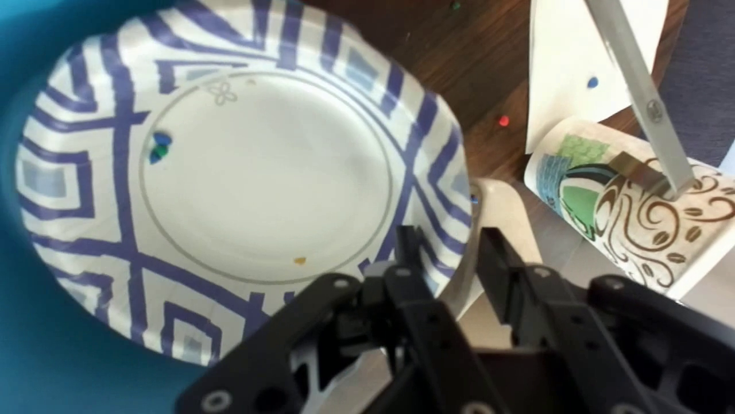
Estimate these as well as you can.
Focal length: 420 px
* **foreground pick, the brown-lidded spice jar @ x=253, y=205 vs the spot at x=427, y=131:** No brown-lidded spice jar in view
* **the spot at x=526, y=203 depth value:** 33 centimeters
* **white plate in view:** Yes
